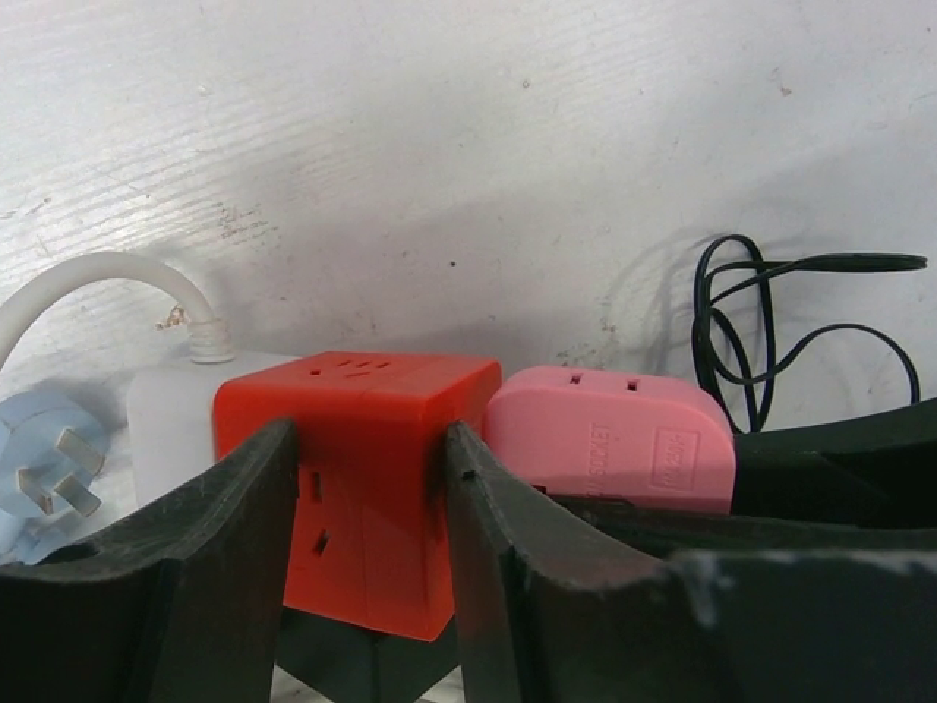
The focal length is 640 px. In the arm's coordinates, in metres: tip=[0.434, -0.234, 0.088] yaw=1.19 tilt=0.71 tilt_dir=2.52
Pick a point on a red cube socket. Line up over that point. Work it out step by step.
Red cube socket: at (388, 388)
Where the gripper would land: (368, 431)
Gap right in the image ≈ 0.004 m
Gap up in the image ≈ 0.011 m
Image right, in the arm's axes = (cos(yaw), sin(yaw)) = (cos(1.19), sin(1.19)) = (0.372, 0.928)
Image up, in the arm's axes = (-sin(yaw), cos(yaw)) = (-0.928, 0.372)
Move = gap right × image right + gap up × image up = 0.004 × (0.372, 0.928) + 0.011 × (-0.928, 0.372) = (-0.009, 0.008) m
Goal = tip + move = (0.434, -0.234) + (-0.009, 0.008) = (0.425, -0.226) m
Length of the move = √((-0.009)² + 0.008²) = 0.012 m
Already lined up (within 0.02 m)? 0.012 < 0.02, so yes
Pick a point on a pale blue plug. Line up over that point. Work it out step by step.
Pale blue plug: at (44, 476)
Where the gripper would land: (368, 431)
Gap right in the image ≈ -0.091 m
Gap up in the image ≈ -0.027 m
Image right, in the arm's axes = (cos(yaw), sin(yaw)) = (cos(1.19), sin(1.19)) = (0.372, 0.928)
Image up, in the arm's axes = (-sin(yaw), cos(yaw)) = (-0.928, 0.372)
Move = gap right × image right + gap up × image up = -0.091 × (0.372, 0.928) + (-0.027) × (-0.928, 0.372) = (-0.009, -0.094) m
Goal = tip + move = (0.434, -0.234) + (-0.009, -0.094) = (0.425, -0.328) m
Length of the move = √((-0.009)² + (-0.094)²) = 0.094 m
Already lined up (within 0.02 m)? 0.094 ≥ 0.02, so no
